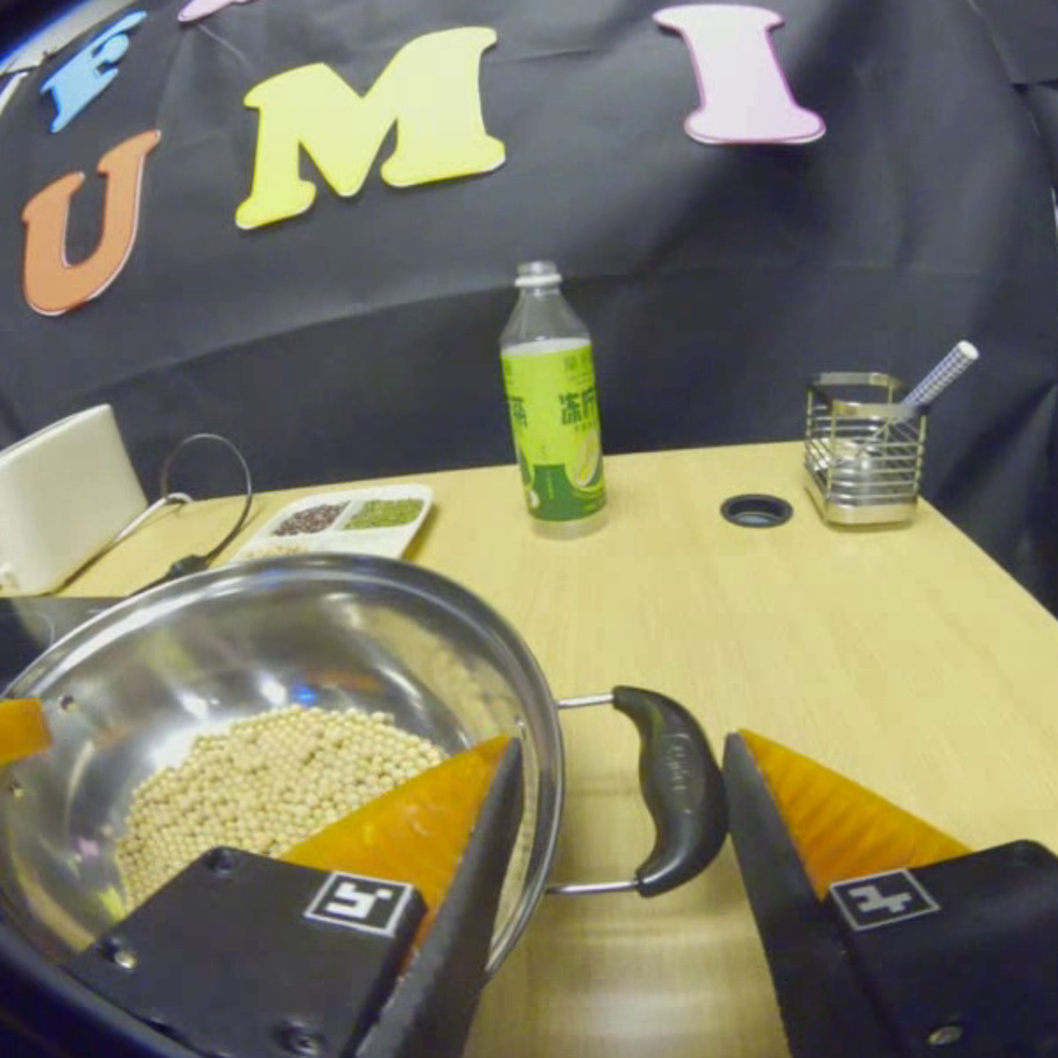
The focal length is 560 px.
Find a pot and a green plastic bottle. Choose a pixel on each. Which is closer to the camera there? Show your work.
Pot: pixel (328, 631), depth ≈ 23.3 cm
Green plastic bottle: pixel (546, 335), depth ≈ 34.5 cm
Comparison: 23.3 < 34.5
Closer: pot
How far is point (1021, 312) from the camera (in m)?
0.553
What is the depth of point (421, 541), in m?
0.421
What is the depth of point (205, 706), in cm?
21.7
